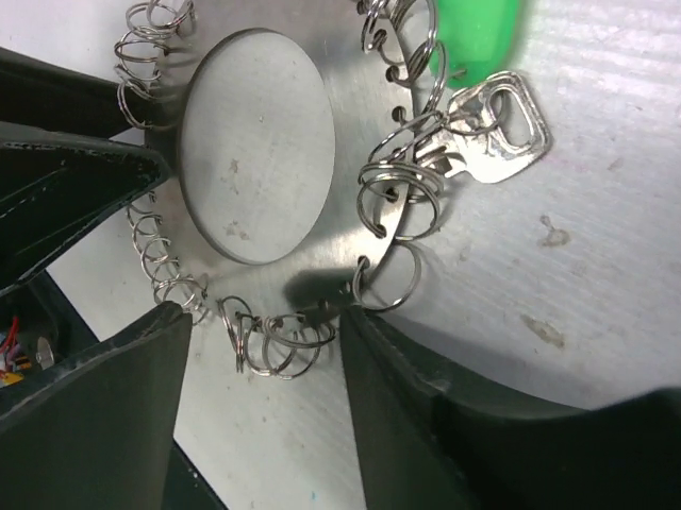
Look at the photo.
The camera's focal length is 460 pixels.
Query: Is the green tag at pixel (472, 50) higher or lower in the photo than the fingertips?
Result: higher
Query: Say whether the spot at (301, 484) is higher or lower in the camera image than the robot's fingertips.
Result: lower
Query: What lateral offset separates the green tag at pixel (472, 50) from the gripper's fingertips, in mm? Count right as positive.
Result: +52
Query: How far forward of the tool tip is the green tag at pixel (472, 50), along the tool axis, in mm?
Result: 29
